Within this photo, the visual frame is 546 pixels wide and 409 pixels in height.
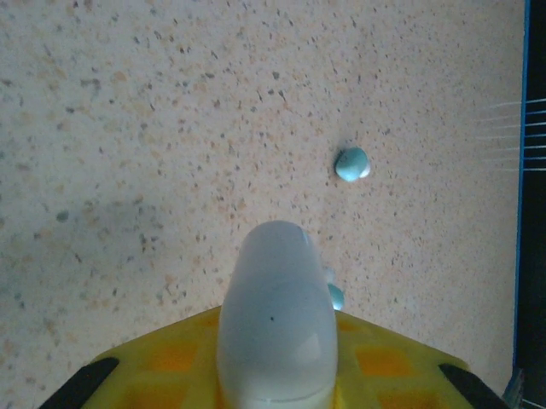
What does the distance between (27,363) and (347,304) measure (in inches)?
6.61

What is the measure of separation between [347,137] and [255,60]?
0.08 meters

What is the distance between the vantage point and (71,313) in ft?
0.35

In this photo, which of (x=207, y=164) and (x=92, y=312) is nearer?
(x=92, y=312)

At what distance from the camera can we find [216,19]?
136 millimetres

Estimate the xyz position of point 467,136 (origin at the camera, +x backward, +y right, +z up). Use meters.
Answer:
(-0.343, 0.203, 0.070)

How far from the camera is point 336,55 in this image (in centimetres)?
19.0

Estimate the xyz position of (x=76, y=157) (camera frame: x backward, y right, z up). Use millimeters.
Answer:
(-106, -63, 15)

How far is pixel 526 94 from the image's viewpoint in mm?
536

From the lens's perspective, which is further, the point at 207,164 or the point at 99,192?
the point at 207,164

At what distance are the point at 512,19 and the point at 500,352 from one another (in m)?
0.47

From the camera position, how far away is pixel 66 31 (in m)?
0.10

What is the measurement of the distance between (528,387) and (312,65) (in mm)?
736

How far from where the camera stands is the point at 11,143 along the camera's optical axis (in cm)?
9.4

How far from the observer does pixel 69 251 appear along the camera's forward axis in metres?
0.11

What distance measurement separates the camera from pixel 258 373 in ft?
0.18

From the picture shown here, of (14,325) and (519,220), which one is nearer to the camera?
(14,325)
